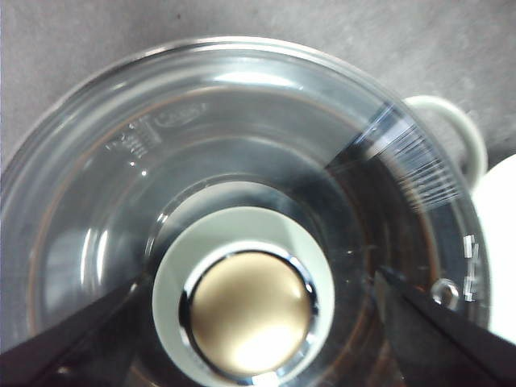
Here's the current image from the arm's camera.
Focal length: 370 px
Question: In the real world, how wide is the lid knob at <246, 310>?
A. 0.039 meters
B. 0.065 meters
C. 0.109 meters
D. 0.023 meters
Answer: A. 0.039 meters

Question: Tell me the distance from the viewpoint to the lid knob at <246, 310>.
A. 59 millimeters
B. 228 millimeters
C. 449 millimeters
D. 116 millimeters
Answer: D. 116 millimeters

